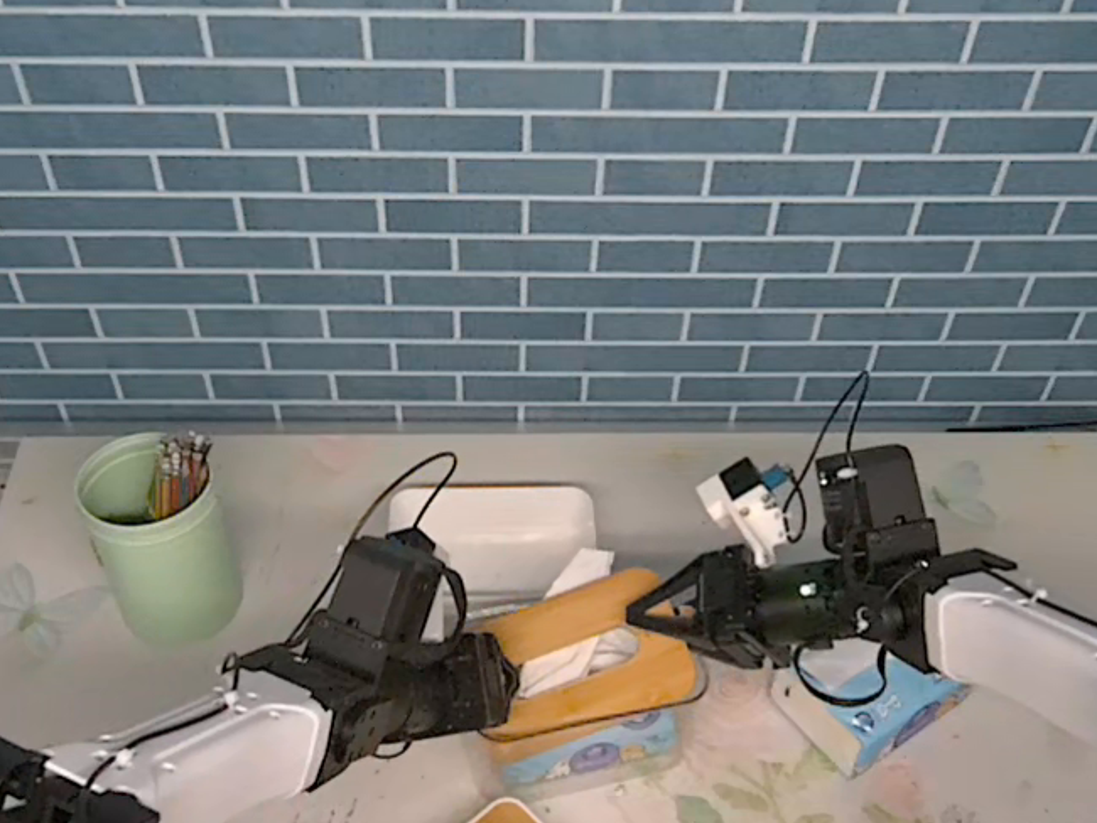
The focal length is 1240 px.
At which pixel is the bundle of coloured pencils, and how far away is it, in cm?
(181, 462), 95.8 cm
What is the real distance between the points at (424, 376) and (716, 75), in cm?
40.2
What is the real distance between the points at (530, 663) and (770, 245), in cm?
44.3
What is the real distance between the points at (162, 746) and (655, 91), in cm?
67.4
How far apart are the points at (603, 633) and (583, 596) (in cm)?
3.7
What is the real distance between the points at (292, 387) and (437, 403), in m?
0.146
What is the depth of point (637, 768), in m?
0.984
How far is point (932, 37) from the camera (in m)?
0.957
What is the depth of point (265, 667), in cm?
69.9
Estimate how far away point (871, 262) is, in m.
1.121
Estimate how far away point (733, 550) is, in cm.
85.9
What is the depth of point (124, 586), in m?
1.020
